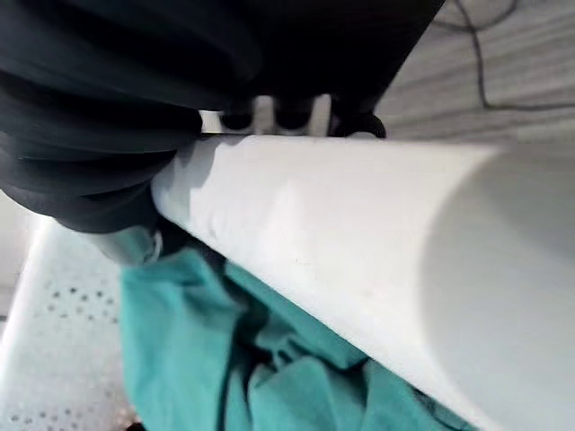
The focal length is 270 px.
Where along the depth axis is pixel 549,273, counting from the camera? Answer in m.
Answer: 0.028
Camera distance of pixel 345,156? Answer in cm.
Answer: 4.4
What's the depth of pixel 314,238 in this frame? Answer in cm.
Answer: 6.1
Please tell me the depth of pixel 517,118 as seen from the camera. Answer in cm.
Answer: 52.6
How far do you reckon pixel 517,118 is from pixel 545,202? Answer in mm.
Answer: 693
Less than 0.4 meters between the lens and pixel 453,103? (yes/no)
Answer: no
